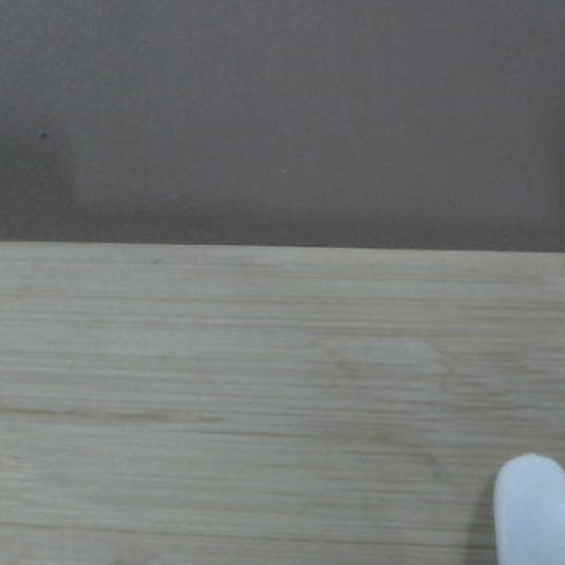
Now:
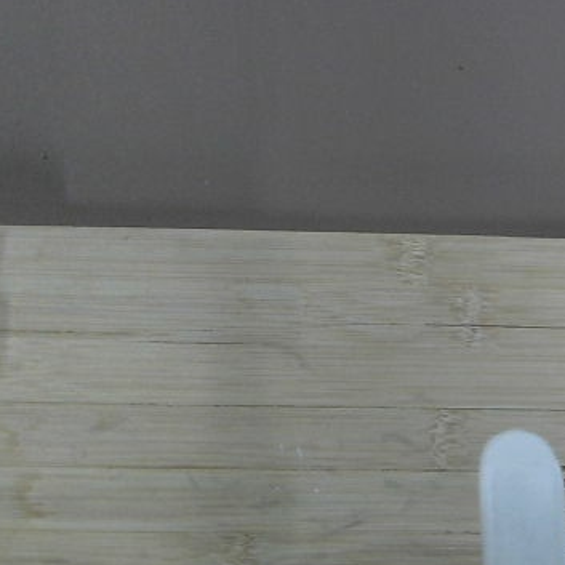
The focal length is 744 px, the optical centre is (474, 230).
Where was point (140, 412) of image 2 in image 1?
[177, 546]
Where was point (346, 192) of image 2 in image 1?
[502, 185]
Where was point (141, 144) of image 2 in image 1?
[185, 113]
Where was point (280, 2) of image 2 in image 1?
out of view
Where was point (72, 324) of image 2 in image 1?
[74, 399]
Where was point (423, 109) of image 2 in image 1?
out of view
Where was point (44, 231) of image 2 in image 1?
[32, 250]
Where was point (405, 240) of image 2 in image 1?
out of view
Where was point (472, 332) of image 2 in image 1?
out of view
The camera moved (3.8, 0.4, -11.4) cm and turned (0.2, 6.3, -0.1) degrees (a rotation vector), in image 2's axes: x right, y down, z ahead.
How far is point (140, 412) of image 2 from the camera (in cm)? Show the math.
In image 1: (177, 546)
Lens distortion: small
Corrected for the turn = (177, 546) rotated by (-0.2, -6.3, 0.1) degrees = (76, 565)
Parallax in y = 565 - 412 = 153 px
Pixels from centre = 565 - 230 = 335 px
Depth = (focal length * move down - pixels from centre * move ahead) / parallax = (744 * 0.4 - 335 * (-11.4)) / 153 = (297.6 - (-3819)) / 153 = 4116.6 / 153 = 26.9 cm
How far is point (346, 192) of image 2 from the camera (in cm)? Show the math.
In image 1: (502, 185)
Lens distortion: small
Corrected for the turn = (502, 185) rotated by (-0.2, -6.3, 0.1) degrees = (420, 188)
Parallax in x = 420 - 346 = 74 px
Pixels from centre = 420 - 474 = -54 px
Depth = (focal length * move right - pixels from centre * move ahead) / parallax = (744 * 3.8 - (-54) * (-11.4)) / 74 = (2827.2 - 615.6) / 74 = 2211.6 / 74 = 29.9 cm
